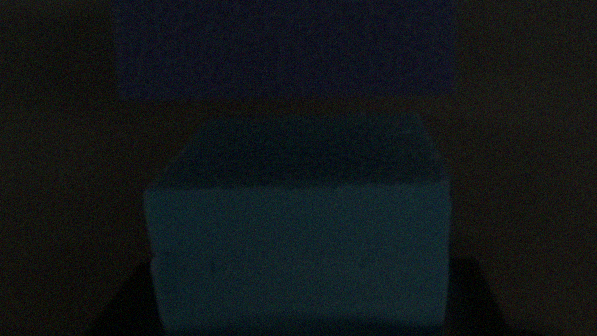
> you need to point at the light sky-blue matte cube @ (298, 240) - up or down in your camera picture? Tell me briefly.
Up, in its own frame.
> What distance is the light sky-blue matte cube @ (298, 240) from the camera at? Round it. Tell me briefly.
12 cm from the camera.
